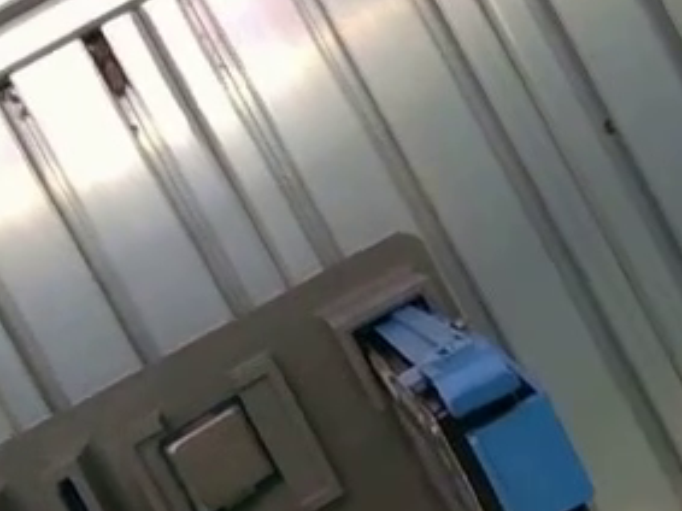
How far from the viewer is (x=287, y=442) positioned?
0.360 m

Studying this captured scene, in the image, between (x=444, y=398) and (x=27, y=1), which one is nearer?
(x=444, y=398)

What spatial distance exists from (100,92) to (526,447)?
8.77 inches

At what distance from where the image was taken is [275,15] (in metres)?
0.368

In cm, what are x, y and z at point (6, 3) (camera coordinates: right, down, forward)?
(-12.9, -9.7, 35.6)

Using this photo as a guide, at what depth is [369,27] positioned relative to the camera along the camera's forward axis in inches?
14.67

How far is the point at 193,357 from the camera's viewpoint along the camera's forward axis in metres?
0.362

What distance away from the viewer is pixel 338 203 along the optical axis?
0.374m

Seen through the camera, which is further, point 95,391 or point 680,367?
point 680,367

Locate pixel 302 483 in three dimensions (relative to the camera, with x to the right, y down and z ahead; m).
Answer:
(-0.015, 0.085, 0.361)

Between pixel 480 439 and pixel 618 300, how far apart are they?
18.8 centimetres

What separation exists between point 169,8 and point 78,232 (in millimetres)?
94

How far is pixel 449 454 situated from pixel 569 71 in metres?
0.202

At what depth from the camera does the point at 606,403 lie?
15.29 inches

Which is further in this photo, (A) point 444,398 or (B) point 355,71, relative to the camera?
(B) point 355,71

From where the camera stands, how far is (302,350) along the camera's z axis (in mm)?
365

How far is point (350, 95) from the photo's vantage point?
0.373 metres

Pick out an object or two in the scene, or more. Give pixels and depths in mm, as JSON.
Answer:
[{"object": "processor chip", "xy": [220, 461], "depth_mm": 356}]
